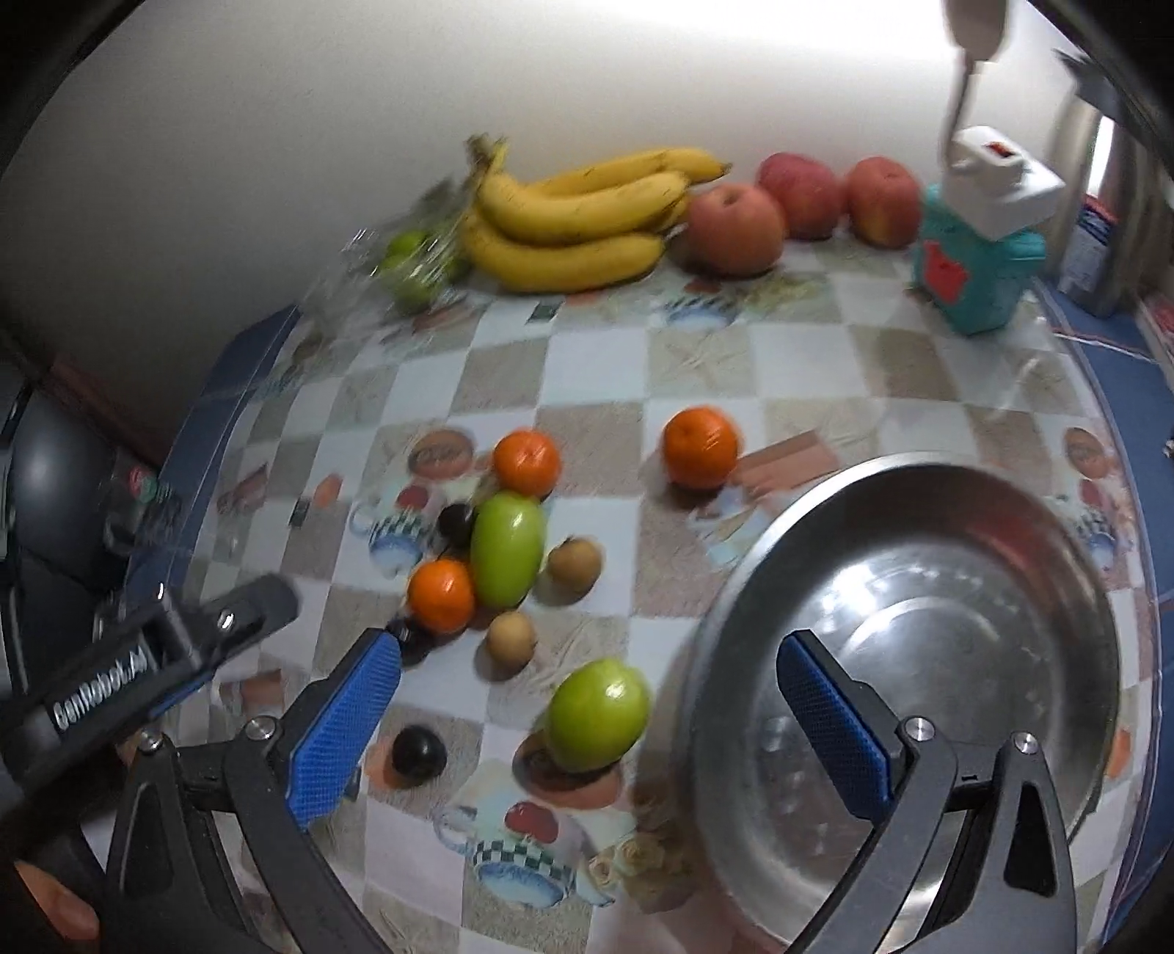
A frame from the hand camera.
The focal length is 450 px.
Query: Where the shiny metal bowl @ (943, 584) is the reference, is the oblong green fruit @ (507, 544) right or left of it in the photo?
Result: left
Query: Is the width of the oblong green fruit @ (507, 544) smaller than 2 centimetres? Reply YES or NO.
Result: NO
